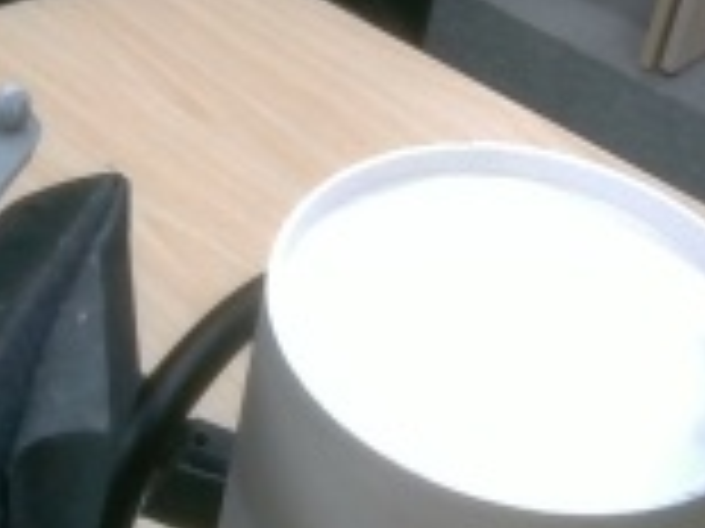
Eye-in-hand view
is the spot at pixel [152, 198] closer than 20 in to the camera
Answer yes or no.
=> yes
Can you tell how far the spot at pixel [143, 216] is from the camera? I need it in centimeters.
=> 34.1 cm
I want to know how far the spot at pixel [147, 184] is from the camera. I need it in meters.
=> 0.354 m
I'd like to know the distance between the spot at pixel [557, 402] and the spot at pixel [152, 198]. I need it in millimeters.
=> 280 mm
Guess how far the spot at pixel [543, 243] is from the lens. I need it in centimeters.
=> 12.0 cm
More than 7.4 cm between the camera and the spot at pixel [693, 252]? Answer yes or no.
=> yes
